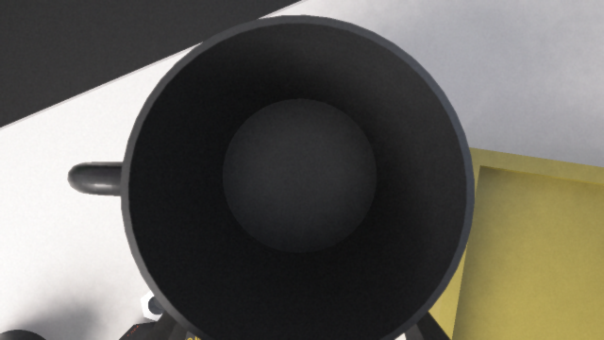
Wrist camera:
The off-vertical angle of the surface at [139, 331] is 0 degrees.
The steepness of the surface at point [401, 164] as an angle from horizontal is 85 degrees.
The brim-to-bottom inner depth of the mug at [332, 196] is 0.102 m.
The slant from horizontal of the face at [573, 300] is 0 degrees.
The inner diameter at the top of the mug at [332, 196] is 0.095 m.
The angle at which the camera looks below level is 88 degrees.
